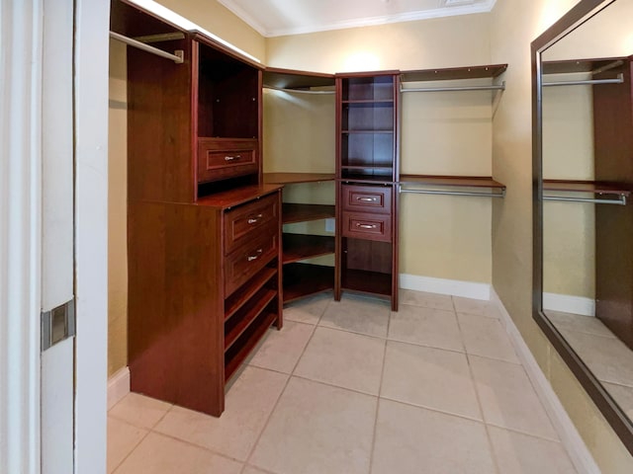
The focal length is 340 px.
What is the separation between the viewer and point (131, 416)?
5.54ft

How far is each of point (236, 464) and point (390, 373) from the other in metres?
0.99

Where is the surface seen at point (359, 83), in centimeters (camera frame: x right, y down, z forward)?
(36, -130, 291)

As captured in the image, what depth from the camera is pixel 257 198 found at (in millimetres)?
2023

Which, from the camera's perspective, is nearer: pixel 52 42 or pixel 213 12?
pixel 52 42

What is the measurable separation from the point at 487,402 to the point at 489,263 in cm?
153

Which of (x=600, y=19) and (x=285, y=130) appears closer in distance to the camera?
(x=600, y=19)

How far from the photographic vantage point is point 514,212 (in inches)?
90.6

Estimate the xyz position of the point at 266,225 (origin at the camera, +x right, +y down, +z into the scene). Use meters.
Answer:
(-0.32, -0.07, 2.17)

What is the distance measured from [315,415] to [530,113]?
6.68 ft

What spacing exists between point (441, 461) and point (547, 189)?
1.40 metres

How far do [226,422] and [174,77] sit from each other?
1.65 metres

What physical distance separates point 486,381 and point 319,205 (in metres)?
1.95

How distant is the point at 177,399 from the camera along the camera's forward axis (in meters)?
1.77

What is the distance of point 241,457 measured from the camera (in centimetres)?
147

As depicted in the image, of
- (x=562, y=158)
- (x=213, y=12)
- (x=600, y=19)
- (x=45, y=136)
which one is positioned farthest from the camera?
(x=213, y=12)

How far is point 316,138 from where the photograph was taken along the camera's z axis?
10.7 feet

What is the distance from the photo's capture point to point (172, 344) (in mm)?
1743

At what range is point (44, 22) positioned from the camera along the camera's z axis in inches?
19.5

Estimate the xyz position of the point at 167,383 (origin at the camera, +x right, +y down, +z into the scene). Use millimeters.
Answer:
(-771, 761, 1781)

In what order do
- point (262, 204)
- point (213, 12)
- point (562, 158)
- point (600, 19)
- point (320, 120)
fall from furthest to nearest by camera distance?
point (320, 120)
point (213, 12)
point (262, 204)
point (562, 158)
point (600, 19)

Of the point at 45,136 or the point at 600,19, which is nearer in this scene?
the point at 45,136

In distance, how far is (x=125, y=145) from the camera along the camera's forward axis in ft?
5.55
